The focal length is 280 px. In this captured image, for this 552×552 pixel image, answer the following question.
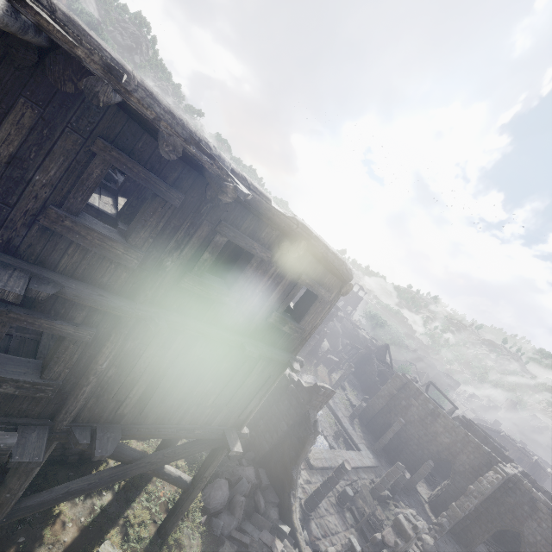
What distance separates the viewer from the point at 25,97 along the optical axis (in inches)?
125

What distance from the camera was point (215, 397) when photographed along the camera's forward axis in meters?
7.00

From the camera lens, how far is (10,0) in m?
2.12

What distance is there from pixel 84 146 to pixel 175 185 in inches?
48.0

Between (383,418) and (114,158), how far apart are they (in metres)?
32.7

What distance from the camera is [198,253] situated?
16.6 feet

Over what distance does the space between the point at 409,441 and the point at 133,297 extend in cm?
3059

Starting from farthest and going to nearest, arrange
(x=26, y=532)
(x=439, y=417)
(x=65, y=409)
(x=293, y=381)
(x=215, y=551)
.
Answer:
(x=439, y=417), (x=293, y=381), (x=215, y=551), (x=26, y=532), (x=65, y=409)

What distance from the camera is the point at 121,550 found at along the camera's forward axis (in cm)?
752

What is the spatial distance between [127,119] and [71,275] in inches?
96.2

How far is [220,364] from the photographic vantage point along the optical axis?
257 inches

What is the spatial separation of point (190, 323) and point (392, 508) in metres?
22.0

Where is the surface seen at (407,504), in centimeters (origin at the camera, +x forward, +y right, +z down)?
(2031, 968, 1685)

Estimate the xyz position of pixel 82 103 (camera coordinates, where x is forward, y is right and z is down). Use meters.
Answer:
(3.44, -2.41, -2.16)

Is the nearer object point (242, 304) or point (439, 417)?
point (242, 304)

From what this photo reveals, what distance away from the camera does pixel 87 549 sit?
7137mm

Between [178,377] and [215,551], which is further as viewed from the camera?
[215,551]

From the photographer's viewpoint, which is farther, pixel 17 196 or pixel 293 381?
pixel 293 381

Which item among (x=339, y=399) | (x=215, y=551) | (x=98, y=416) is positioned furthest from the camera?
(x=339, y=399)

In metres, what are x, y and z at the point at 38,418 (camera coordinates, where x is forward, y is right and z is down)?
(4.95, -4.26, 2.56)

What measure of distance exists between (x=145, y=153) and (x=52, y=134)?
1.06 metres

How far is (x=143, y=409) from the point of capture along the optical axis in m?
5.86

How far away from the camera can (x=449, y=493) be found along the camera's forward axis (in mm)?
22969
